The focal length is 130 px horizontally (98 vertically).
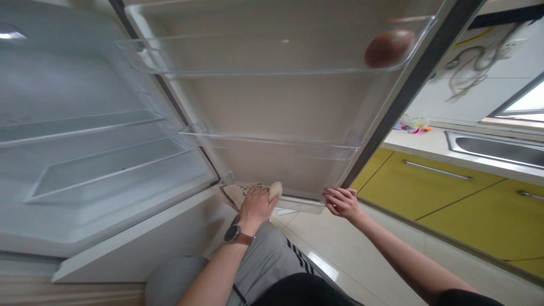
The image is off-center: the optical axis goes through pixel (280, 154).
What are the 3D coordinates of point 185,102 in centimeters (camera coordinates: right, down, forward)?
(-21.7, -15.8, 30.0)

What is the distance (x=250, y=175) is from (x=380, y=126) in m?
0.442

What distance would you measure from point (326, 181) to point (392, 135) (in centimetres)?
77.3

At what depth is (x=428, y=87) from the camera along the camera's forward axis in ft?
2.656

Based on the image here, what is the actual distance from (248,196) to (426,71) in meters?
0.490

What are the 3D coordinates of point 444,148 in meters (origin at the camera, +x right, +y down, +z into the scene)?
(0.863, -0.048, 0.690)

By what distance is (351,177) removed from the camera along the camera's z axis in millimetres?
386

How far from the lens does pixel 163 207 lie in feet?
1.715

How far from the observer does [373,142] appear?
0.288 m

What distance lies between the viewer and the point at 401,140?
0.773 m

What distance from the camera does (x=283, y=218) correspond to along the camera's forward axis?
3.535 ft

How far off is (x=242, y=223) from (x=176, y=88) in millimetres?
434

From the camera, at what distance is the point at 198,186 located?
604mm

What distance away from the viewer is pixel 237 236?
0.969 feet

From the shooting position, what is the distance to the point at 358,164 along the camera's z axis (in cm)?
34.4

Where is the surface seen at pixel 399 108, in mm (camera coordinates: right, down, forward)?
(209, -108, 230)

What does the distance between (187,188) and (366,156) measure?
0.701 meters
